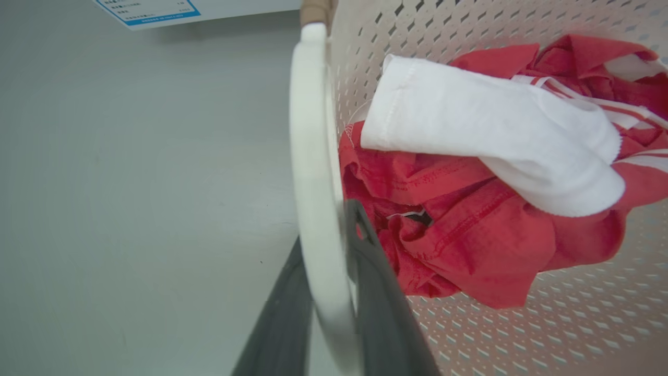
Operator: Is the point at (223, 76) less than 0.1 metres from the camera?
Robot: no
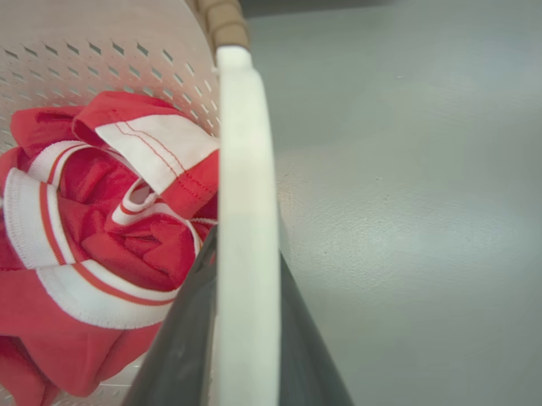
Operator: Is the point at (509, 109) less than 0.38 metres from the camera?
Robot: yes
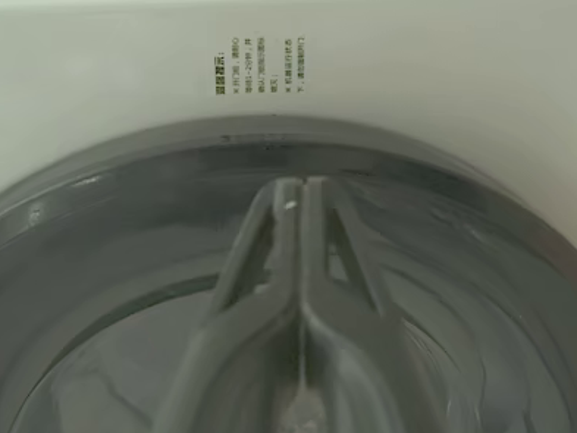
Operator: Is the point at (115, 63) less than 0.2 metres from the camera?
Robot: no
